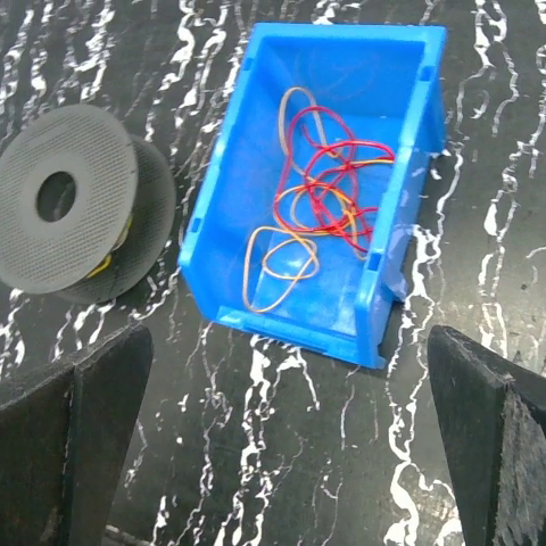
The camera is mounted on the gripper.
In the left-right direction, how far is the spool seen at [79, 199] from the fingers?
left: 21.6 centimetres

Does the hand's line of travel pass the blue bin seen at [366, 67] at a distance of 3.6 centimetres or less? (Y/N)
N

How far off is the blue bin from whoever took this picture?
38.7 centimetres

Let me know the depth of the spool seen at [79, 199].
47.9 centimetres

